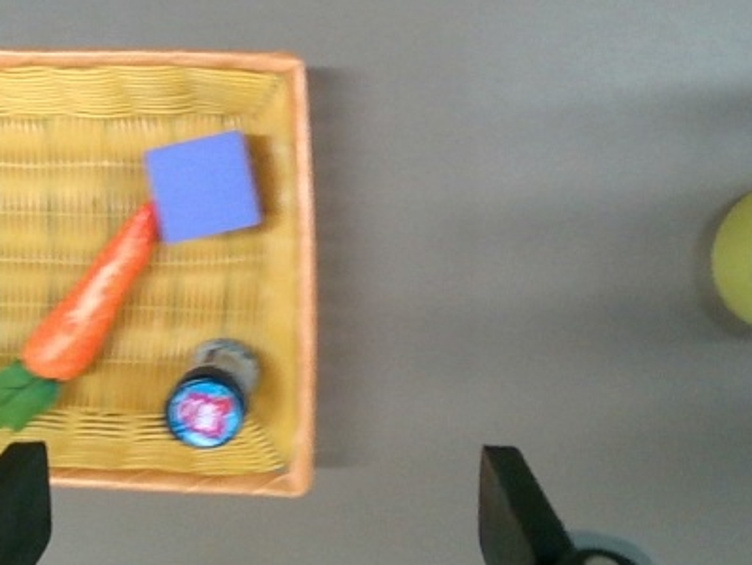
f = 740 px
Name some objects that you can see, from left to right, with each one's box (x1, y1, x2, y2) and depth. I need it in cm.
1. blue block: [145, 130, 261, 244]; 45.3 cm
2. small round jar: [164, 340, 259, 448]; 43.9 cm

